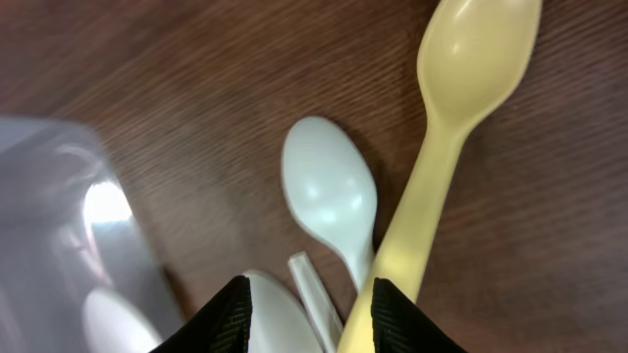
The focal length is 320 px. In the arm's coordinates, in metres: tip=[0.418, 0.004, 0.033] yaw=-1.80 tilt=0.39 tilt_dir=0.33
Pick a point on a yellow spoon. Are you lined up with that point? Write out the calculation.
Yellow spoon: at (481, 33)
Where the gripper would land: (330, 249)
Offset right in the picture ≈ 0.052 m
Offset up in the picture ≈ 0.081 m
Picture right, in the arm's axes = (cos(yaw), sin(yaw)) = (cos(-1.80), sin(-1.80)) = (-0.227, -0.974)
Picture up, in the arm's axes = (-sin(yaw), cos(yaw)) = (0.974, -0.227)
Move = offset right × picture right + offset up × picture up = 0.052 × (-0.227, -0.974) + 0.081 × (0.974, -0.227) = (0.067, -0.069) m
New position = tip + move = (0.418, 0.004) + (0.067, -0.069) = (0.485, -0.065) m
Length of the move = √(0.067² + (-0.069)²) = 0.096 m
Lined up (within 0.02 m)? 0.096 ≥ 0.02, so no
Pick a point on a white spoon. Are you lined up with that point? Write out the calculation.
White spoon: at (330, 191)
Where the gripper would land: (330, 249)
Offset right in the picture ≈ 0.001 m
Offset up in the picture ≈ 0.026 m
Picture right, in the arm's axes = (cos(yaw), sin(yaw)) = (cos(-1.80), sin(-1.80)) = (-0.227, -0.974)
Picture up, in the arm's axes = (-sin(yaw), cos(yaw)) = (0.974, -0.227)
Move = offset right × picture right + offset up × picture up = 0.001 × (-0.227, -0.974) + 0.026 × (0.974, -0.227) = (0.025, -0.007) m
New position = tip + move = (0.418, 0.004) + (0.025, -0.007) = (0.443, -0.003) m
Length of the move = √(0.025² + (-0.007)²) = 0.026 m
Lined up (within 0.02 m)? 0.026 ≥ 0.02, so no
